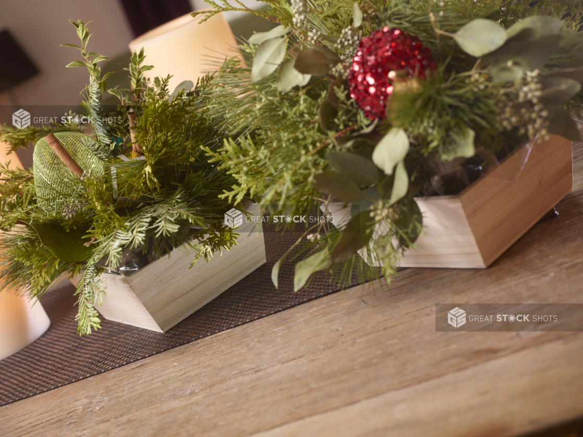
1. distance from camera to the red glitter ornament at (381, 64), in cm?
51.6
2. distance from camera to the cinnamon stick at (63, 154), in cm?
69.8
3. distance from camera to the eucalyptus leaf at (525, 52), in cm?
50.3
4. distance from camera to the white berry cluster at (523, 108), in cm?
48.7
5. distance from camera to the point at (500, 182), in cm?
56.8
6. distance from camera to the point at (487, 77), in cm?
50.1
